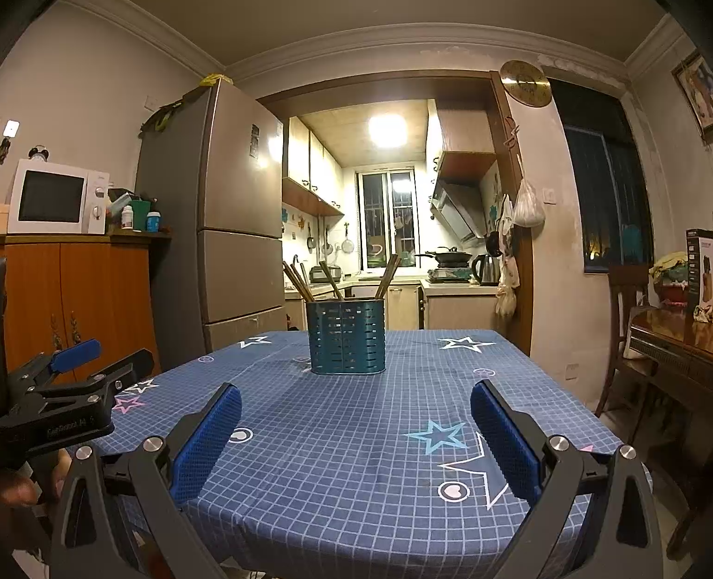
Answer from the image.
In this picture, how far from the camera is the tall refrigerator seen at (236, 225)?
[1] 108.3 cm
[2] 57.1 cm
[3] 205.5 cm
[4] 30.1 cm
1
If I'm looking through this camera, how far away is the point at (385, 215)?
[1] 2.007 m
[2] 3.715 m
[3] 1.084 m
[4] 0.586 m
2
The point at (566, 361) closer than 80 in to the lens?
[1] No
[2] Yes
2
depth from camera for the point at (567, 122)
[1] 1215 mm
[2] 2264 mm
1
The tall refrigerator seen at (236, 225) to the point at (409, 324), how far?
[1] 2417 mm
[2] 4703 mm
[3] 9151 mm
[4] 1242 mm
1
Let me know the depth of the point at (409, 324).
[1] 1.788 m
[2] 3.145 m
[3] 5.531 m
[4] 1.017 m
2
